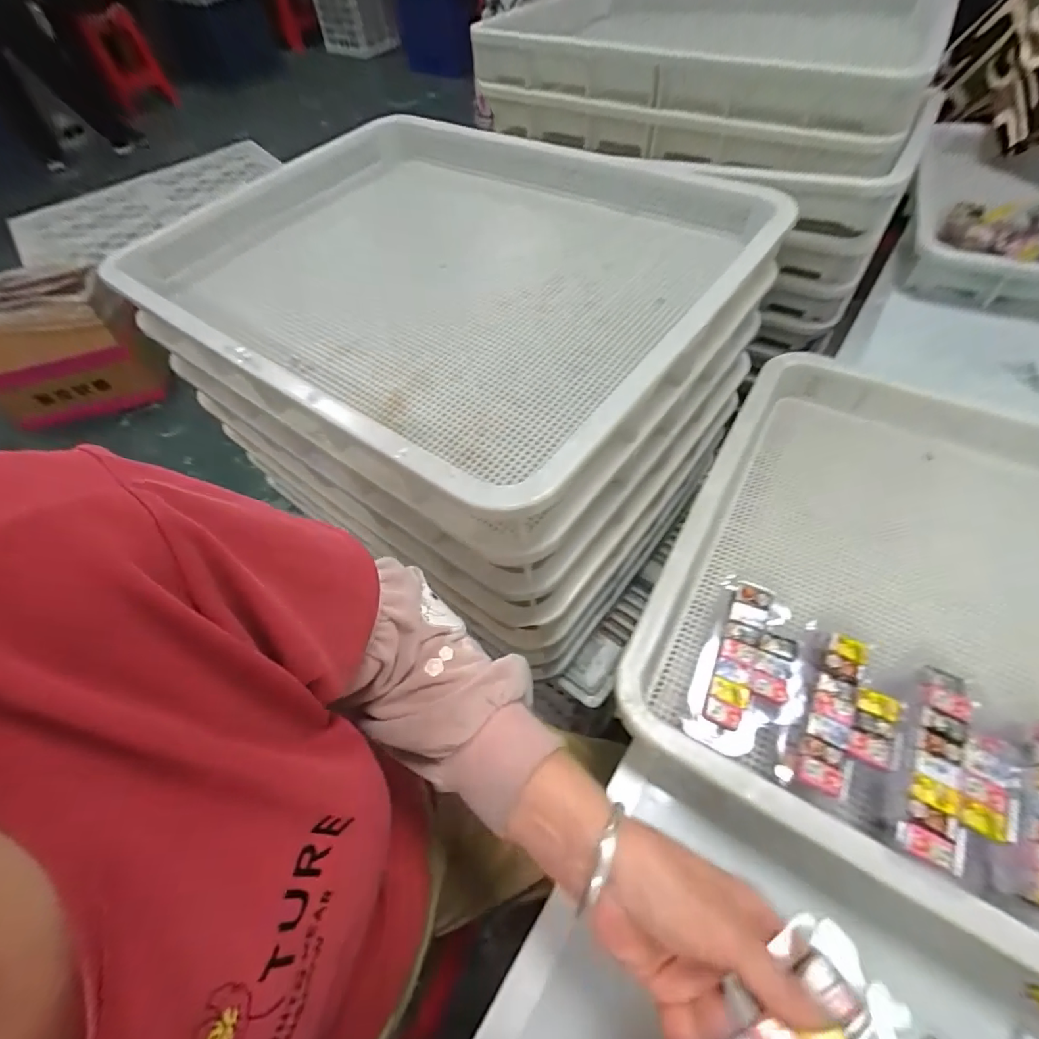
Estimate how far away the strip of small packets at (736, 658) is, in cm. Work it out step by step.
Endpoints: (736, 578), (736, 759)
Actual size ~ 14.0 cm
Size in pixels = 759 - 578 = 181 px
Focal length ~ 490 px
Depth = focal length * actual size / size in pixels = 490 * 14.0 / 181 = 37.9 cm
